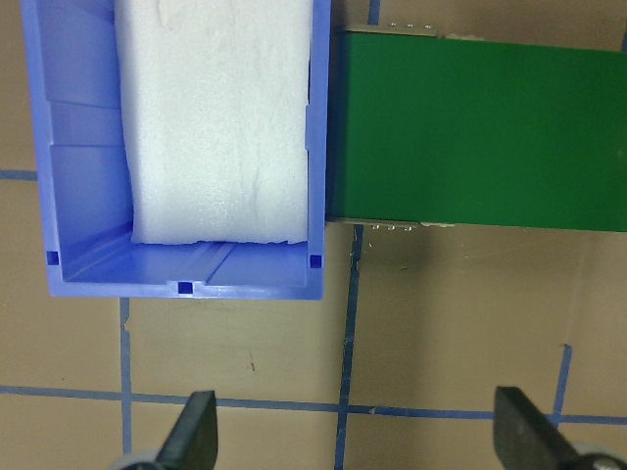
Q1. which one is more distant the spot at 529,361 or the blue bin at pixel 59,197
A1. The spot at 529,361

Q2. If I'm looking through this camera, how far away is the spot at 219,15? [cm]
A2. 39.4 cm

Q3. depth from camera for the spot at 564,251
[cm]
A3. 47.4 cm

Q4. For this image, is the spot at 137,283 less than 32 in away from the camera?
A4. Yep

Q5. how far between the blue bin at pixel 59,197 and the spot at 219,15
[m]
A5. 0.204 m

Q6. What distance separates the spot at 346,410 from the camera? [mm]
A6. 508 mm

